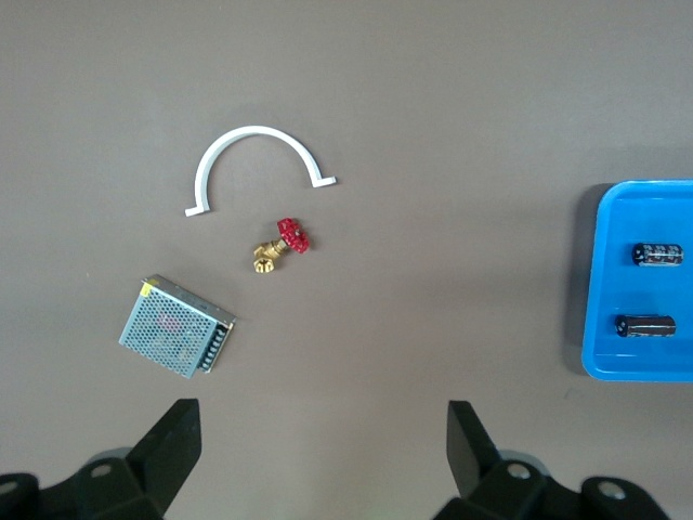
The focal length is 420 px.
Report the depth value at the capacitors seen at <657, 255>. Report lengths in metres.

0.522 metres

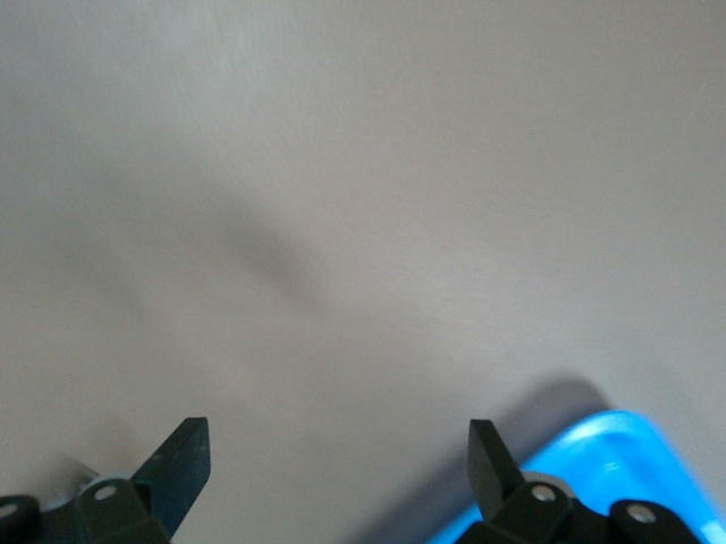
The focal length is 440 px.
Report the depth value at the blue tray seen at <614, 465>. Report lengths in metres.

0.295 metres

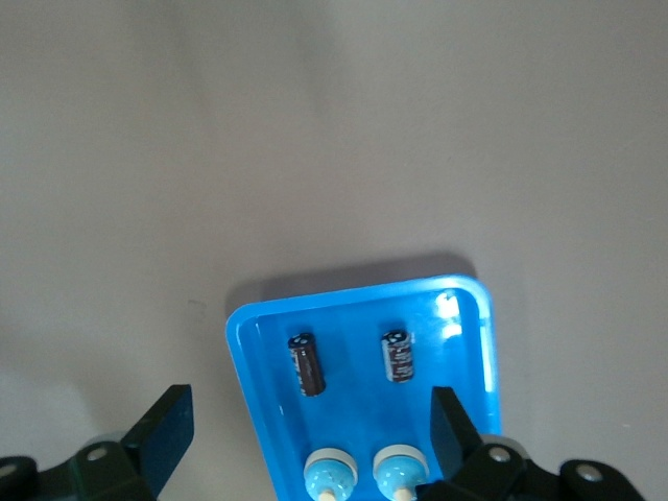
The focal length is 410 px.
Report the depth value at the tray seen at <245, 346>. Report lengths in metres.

0.420 metres

